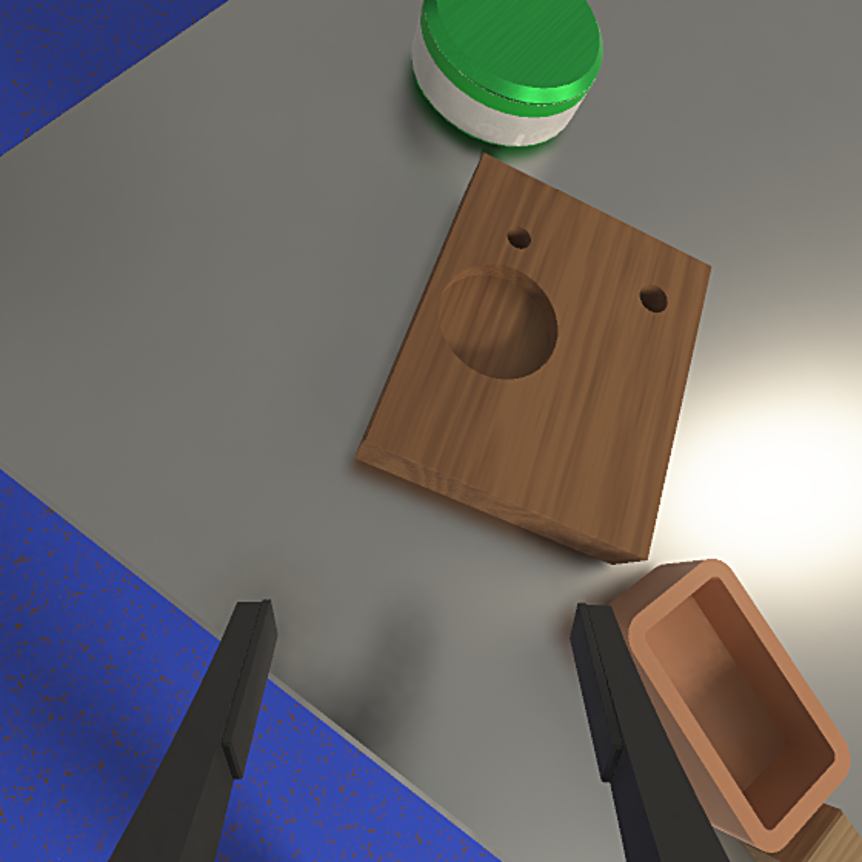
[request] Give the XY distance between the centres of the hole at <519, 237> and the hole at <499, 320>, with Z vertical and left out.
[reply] Roughly 39 mm
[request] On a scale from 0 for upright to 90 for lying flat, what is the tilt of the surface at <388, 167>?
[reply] Roughly 90°
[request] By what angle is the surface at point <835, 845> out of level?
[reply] Roughly 0°
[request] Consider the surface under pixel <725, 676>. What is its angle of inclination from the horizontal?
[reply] Roughly 0°
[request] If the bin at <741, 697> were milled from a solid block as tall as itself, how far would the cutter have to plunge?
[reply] Roughly 22 mm
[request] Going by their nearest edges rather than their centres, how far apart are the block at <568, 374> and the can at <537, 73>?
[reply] Roughly 26 mm
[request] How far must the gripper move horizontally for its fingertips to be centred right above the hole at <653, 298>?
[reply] Roughly 170 mm
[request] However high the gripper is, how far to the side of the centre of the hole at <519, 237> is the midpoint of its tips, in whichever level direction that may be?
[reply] Roughly 156 mm
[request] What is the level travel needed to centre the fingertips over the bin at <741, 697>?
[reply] Roughly 131 mm
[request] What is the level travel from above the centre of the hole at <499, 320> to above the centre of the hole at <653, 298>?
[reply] Roughly 72 mm
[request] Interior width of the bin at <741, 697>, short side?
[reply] Roughly 40 mm
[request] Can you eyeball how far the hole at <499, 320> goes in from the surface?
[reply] Roughly 9 mm
